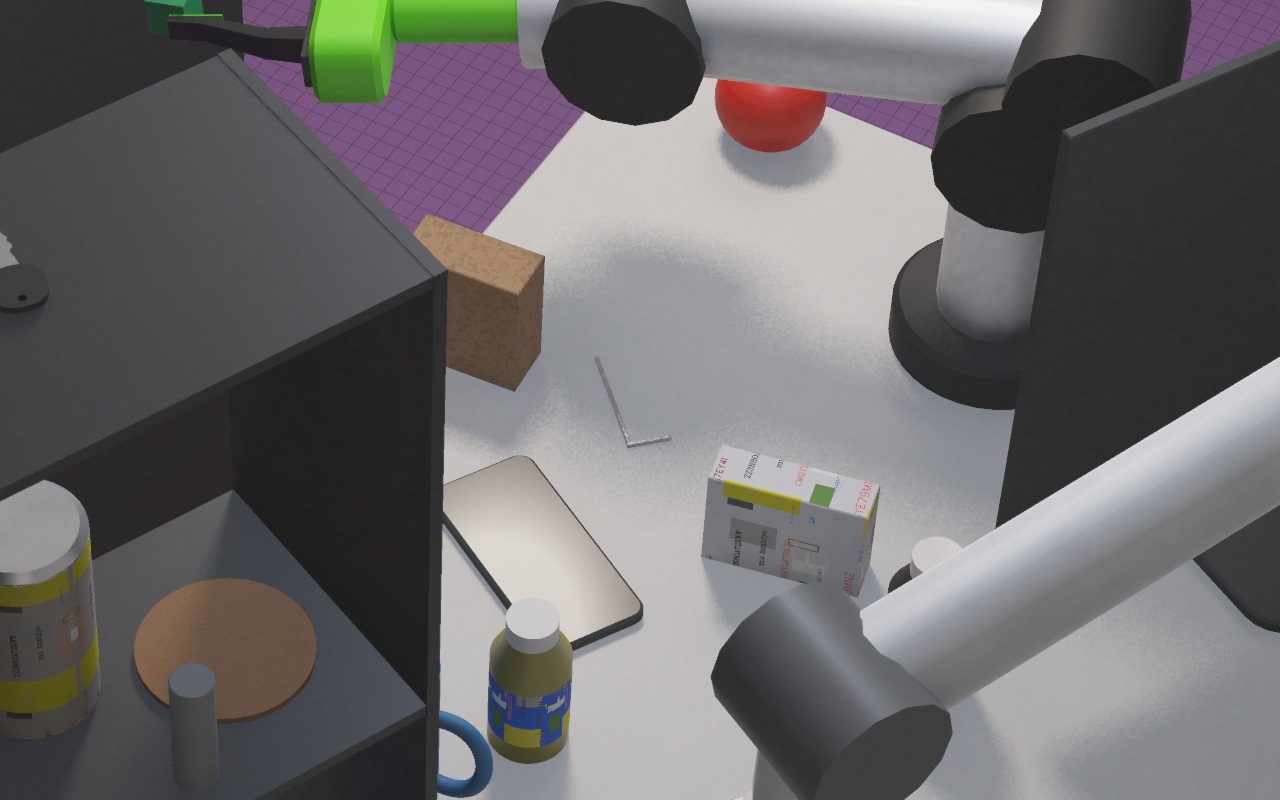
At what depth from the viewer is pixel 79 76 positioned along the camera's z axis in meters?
2.816

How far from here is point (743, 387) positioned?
8.452 feet

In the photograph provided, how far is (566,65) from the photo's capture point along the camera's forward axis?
249.9 centimetres

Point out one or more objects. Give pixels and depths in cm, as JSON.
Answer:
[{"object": "box", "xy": [789, 520], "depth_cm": 243.3}, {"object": "phone", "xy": [537, 549], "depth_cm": 246.8}]

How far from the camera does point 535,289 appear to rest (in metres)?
2.530

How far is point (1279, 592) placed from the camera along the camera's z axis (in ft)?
8.104

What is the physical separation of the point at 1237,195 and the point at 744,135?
502mm

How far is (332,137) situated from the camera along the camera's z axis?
4071 mm

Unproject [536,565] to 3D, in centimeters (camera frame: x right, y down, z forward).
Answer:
(-6.1, 9.7, 245.9)

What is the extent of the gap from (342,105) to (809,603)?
2177mm

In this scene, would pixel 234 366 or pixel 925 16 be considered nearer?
pixel 234 366

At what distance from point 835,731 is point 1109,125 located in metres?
0.386

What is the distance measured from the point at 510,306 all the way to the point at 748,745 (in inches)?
12.42

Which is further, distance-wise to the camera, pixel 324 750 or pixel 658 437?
pixel 658 437

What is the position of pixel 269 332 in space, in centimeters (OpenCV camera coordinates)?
(-15.7, -2.9, 176.6)

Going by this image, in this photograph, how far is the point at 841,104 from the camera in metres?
4.138

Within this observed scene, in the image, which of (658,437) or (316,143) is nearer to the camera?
(316,143)

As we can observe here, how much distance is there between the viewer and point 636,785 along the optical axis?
7.750 feet
